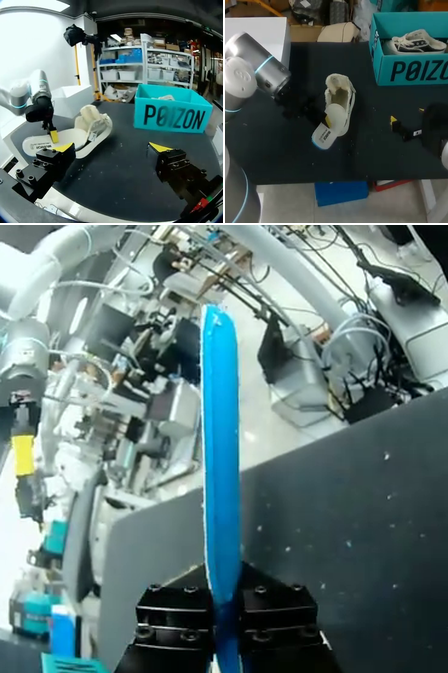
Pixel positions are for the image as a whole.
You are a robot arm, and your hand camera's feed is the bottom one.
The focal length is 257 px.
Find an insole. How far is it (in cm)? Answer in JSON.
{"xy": [221, 454], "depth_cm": 7.8}
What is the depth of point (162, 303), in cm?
371.6
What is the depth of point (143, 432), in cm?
231.9
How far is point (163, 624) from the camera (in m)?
0.07
